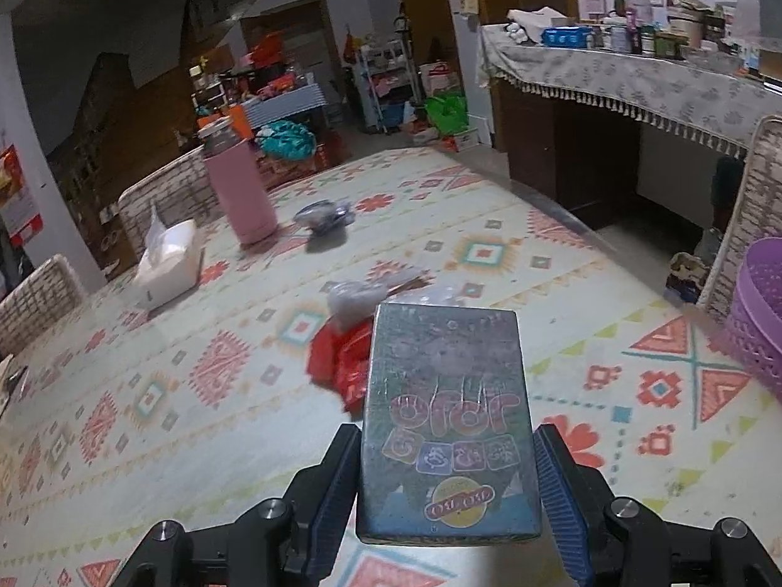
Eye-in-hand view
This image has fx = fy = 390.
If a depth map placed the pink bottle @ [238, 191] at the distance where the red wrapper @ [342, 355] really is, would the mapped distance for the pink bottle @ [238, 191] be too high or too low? too low
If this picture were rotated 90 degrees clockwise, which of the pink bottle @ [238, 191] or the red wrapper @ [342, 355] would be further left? the red wrapper
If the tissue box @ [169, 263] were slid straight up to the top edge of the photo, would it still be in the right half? no
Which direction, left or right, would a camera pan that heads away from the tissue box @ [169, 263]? right
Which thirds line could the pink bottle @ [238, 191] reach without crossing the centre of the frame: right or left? left
